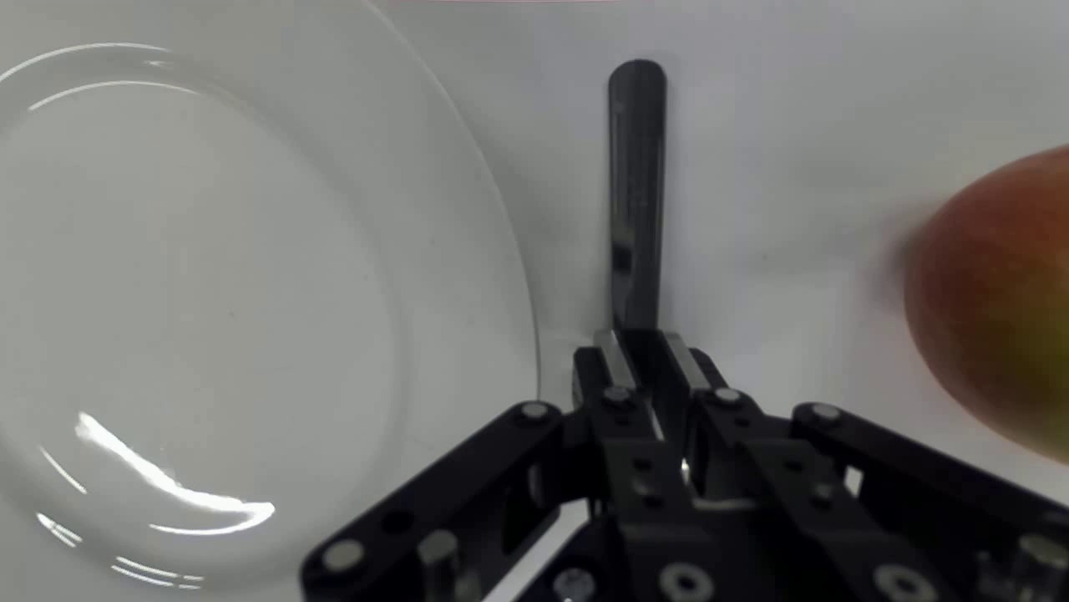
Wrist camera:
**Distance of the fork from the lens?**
164 mm

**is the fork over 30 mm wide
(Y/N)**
N

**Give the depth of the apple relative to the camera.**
109 mm

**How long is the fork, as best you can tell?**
76 mm

